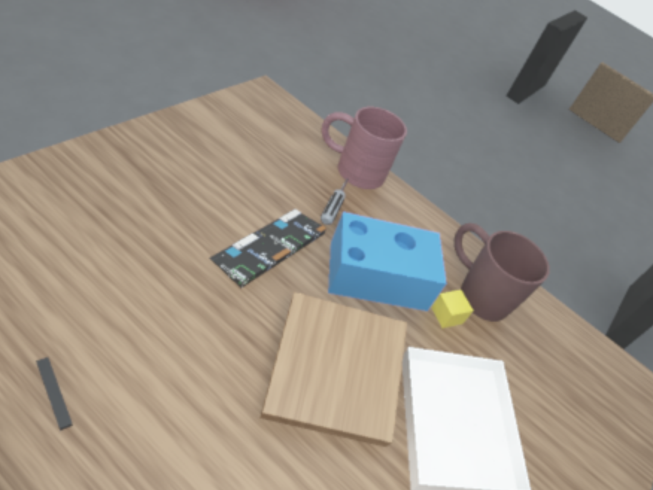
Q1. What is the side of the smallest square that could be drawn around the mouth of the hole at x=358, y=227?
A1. Approx. 21 millimetres.

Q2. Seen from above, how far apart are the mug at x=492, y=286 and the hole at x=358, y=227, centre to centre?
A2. Approx. 177 millimetres.

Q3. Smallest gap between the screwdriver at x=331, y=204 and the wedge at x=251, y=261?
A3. Approx. 8 millimetres.

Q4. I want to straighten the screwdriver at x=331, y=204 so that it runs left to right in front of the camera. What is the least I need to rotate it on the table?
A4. Approx. 71 deg.

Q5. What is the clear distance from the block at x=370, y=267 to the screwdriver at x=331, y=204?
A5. Approx. 24 millimetres.

